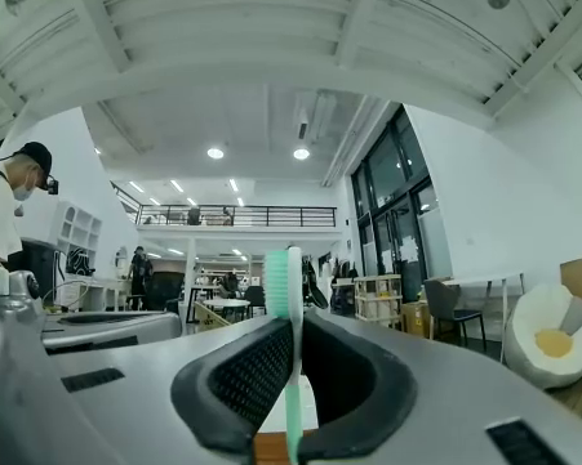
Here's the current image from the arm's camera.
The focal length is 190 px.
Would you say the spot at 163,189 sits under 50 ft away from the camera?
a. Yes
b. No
a
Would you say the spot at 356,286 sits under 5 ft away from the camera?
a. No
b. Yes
a
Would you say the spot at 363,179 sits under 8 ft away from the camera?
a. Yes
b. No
b
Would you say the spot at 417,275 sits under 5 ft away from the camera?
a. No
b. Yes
a
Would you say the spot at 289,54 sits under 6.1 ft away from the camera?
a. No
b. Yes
b
